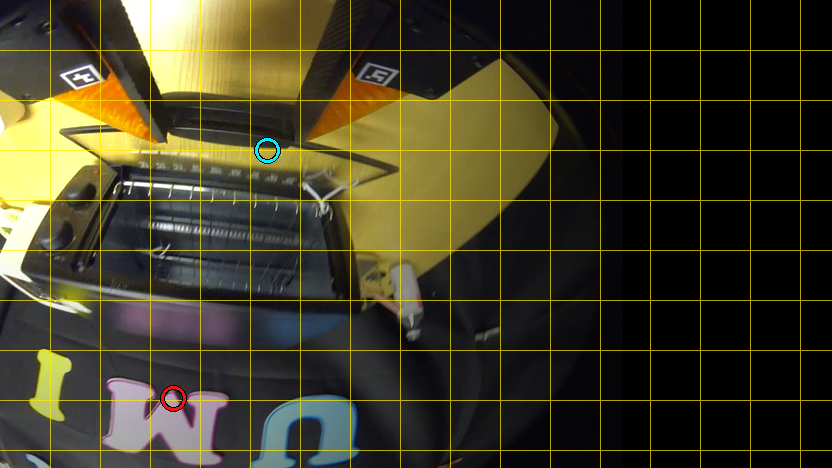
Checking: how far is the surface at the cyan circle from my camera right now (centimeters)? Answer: 27.9 centimeters
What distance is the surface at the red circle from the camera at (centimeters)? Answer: 48.4 centimeters
